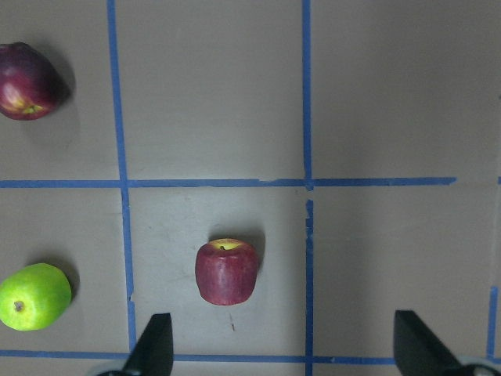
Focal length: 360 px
Based on the image, should the gripper go right or left to line up with the maroon apple at column 227, row 265?
[a] left
[b] right
Answer:
[a] left
With the green apple at column 35, row 294 as the goal, is the required motion of the maroon apple at column 227, row 265 to the left or to the right in the image?
[a] left
[b] right
Answer:
[a] left
After the gripper moves 40 cm in its pointing direction, are the fingertips short of the point level with the maroon apple at column 227, row 265?
[a] No
[b] Yes
Answer:
[a] No
